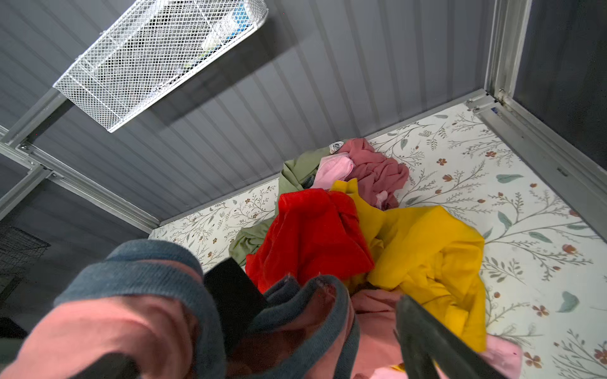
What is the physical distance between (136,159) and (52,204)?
289mm

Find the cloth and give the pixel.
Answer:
(131, 328)

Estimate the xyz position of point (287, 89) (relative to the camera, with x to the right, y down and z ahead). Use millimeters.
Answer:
(-12, -214, 511)

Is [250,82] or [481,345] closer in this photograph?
[481,345]

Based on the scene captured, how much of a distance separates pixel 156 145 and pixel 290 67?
1.475 feet

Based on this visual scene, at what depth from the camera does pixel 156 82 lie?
40.2 centimetres

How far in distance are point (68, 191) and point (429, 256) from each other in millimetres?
1021

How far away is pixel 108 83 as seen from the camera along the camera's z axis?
0.40 metres

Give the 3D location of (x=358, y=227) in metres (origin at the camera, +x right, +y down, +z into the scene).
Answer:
(0.092, 0.056, 0.299)

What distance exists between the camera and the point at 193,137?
0.61 m

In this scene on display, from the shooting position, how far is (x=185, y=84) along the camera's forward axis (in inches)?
19.93

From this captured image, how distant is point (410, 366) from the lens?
0.09 meters

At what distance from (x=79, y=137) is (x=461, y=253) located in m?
0.94

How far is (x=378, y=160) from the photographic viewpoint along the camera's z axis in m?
0.45

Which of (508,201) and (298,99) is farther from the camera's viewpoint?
(298,99)

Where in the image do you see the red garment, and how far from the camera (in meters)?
(312, 236), 0.305 meters

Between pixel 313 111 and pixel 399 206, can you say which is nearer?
pixel 399 206

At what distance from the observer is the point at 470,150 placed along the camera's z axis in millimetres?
411

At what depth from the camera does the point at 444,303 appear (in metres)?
0.28
